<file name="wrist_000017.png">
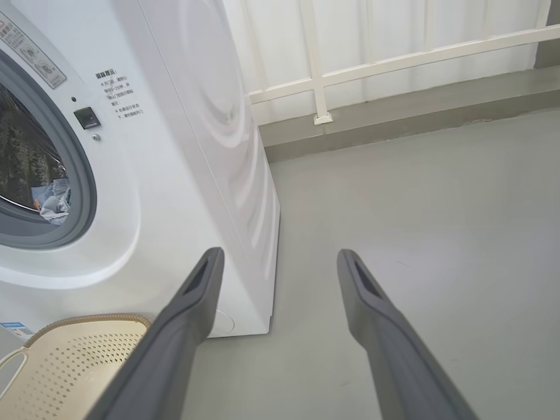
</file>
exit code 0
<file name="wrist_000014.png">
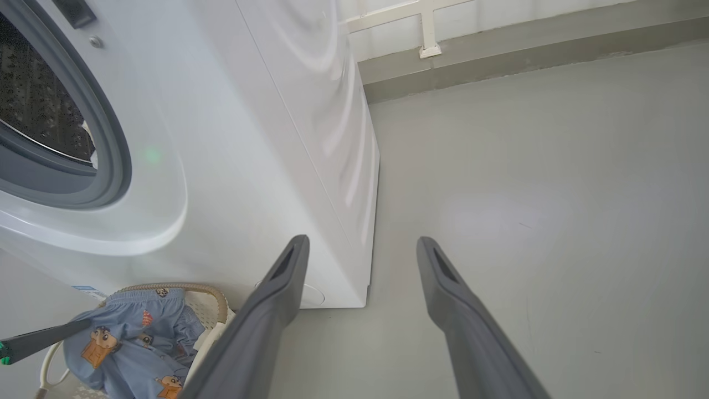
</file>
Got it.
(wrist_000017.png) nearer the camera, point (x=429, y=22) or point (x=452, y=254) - Point (x=452, y=254)
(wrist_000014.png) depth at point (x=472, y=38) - 84.6 cm
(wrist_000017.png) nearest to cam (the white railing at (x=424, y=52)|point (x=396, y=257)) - Point (x=396, y=257)
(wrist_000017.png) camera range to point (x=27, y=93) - 27.5 cm
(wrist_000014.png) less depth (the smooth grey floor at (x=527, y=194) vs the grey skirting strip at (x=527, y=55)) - The smooth grey floor
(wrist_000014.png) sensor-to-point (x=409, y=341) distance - 35.9 cm
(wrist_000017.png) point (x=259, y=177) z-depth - 60.2 cm
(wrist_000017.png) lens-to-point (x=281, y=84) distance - 98.9 cm
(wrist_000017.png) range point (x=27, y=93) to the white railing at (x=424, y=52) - 104.0 cm
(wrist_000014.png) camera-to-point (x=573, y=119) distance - 56.5 cm
